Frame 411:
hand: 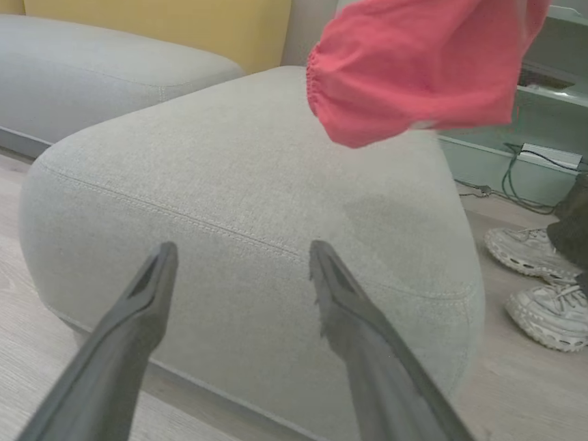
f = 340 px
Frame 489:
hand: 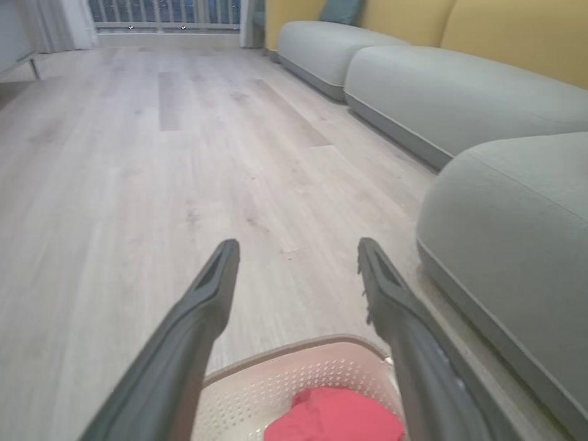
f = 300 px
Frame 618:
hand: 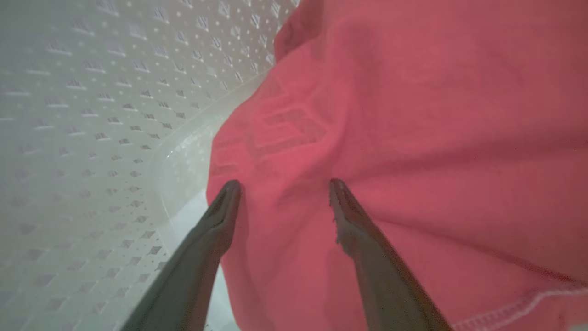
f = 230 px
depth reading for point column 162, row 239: 191 mm
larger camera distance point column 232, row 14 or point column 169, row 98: point column 169, row 98
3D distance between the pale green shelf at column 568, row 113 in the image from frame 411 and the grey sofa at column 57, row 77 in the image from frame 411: 1897 mm
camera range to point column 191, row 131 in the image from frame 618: 182 mm
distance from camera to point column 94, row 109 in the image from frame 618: 117 mm
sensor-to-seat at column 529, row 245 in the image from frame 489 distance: 457 mm
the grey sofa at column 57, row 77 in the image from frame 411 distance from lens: 792 mm
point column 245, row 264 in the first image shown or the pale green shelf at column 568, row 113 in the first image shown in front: point column 245, row 264 in the first image shown
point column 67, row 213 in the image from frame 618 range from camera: 129 mm
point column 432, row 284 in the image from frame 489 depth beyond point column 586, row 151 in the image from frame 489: 229 mm
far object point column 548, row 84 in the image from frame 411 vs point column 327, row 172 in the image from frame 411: point column 548, row 84 in the image from frame 411
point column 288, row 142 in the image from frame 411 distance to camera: 499 mm
